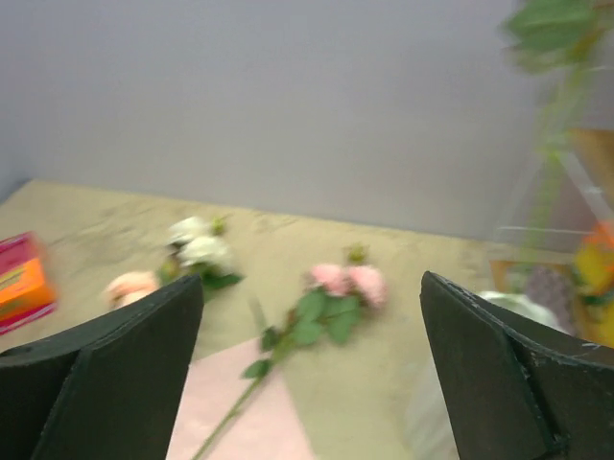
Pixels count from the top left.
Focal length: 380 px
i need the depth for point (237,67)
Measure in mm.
It's about 513mm away.
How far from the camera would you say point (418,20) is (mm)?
Maybe 428mm.
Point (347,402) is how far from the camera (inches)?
It's roughly 18in from the lens.
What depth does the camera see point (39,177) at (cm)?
Looks like 76cm.
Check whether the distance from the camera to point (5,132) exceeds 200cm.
Nope
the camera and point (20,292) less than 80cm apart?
Yep
